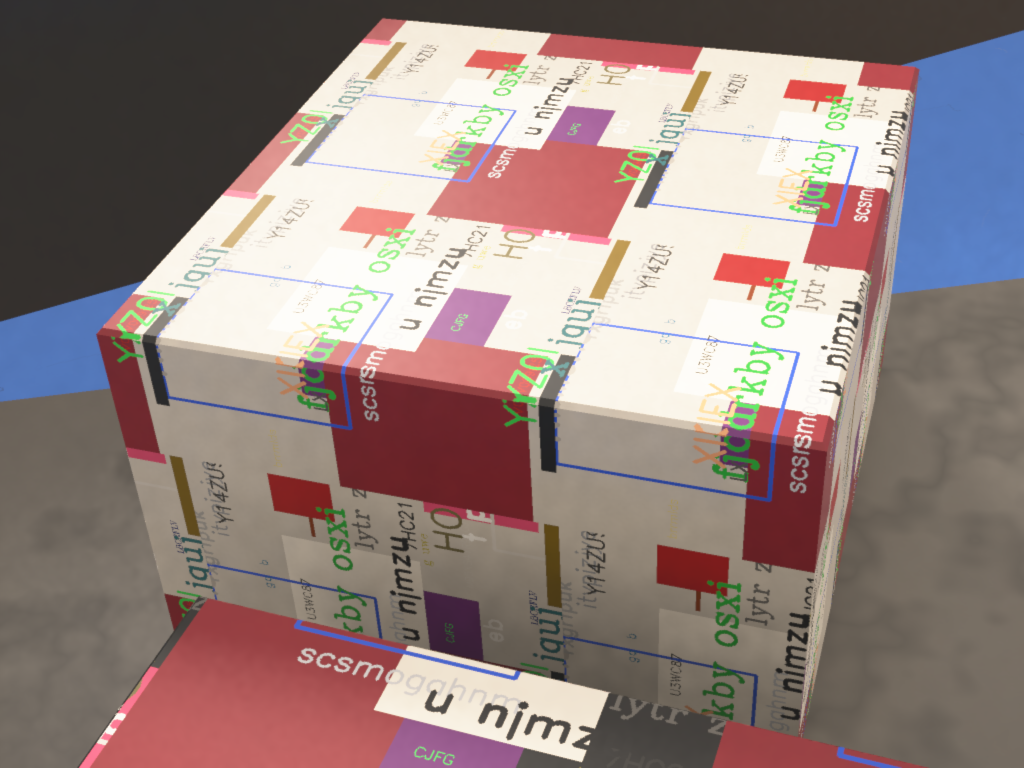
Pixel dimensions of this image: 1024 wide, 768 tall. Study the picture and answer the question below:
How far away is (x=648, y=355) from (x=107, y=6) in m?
0.353

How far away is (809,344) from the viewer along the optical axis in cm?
21.7

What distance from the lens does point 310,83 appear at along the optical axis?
21.97 inches

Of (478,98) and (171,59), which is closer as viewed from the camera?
(478,98)

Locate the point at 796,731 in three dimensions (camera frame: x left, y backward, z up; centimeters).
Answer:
(-4.4, -23.3, -5.4)

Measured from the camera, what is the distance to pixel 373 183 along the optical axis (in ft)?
0.853

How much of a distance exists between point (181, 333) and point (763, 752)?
0.104m

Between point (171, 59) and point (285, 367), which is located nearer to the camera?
point (285, 367)

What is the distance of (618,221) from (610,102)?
4.2 cm

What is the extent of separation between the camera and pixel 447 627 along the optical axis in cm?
24.4

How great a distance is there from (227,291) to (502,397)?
2.03 inches

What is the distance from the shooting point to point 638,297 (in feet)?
0.750

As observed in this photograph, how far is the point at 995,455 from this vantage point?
0.993 ft

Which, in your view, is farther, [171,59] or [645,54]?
[171,59]

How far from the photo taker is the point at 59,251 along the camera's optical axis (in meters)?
0.549

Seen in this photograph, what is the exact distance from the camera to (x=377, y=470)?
0.228 meters

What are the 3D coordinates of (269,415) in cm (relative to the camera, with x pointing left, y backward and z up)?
(3.7, -22.8, -0.5)
